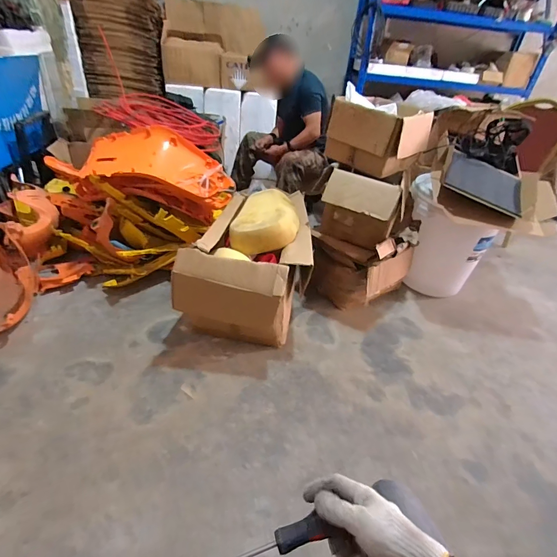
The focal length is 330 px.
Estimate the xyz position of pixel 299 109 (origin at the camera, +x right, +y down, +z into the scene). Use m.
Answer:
(0.127, -1.033, 2.033)

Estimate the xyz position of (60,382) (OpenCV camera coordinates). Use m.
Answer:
(-0.756, 0.361, 1.155)

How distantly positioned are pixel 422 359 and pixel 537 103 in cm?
184.4

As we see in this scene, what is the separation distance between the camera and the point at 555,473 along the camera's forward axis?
111.3 cm

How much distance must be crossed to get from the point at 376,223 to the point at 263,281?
609mm

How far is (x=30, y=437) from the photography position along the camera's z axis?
3.274 ft

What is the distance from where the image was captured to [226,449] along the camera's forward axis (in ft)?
3.37

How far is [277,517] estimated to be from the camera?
0.92 metres

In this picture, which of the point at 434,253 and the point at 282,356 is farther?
the point at 434,253

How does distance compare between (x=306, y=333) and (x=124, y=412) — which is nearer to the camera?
(x=124, y=412)

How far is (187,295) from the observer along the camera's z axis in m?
1.17

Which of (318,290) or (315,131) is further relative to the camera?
(315,131)

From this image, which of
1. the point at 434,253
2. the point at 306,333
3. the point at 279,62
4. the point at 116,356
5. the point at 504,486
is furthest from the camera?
the point at 279,62

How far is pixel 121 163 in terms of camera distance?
1492 mm

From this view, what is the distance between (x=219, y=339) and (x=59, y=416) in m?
0.58

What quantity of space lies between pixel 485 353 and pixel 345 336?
63.3 cm

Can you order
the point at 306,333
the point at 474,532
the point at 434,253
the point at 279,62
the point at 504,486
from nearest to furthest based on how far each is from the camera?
the point at 474,532
the point at 504,486
the point at 306,333
the point at 434,253
the point at 279,62

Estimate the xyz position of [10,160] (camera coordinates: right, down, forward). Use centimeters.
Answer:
(-135.3, -59.7, 167.9)

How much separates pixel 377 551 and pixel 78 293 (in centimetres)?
158.3

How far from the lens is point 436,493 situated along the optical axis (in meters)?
1.00

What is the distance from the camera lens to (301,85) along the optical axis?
1960 millimetres

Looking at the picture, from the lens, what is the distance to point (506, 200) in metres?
1.47

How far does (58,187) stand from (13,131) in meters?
0.31
